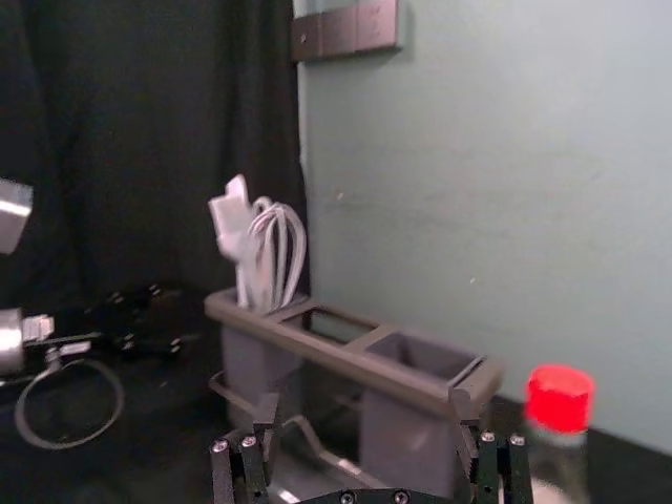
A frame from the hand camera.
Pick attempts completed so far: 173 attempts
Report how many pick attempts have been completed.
173 attempts
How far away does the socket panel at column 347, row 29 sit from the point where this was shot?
Looks like 80.0 cm.
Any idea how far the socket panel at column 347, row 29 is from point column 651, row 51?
roughly 50.0 cm
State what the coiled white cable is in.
The coiled white cable is in the left compartment of the grey holder.
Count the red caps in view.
one
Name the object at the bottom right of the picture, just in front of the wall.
a bottle with a red cap
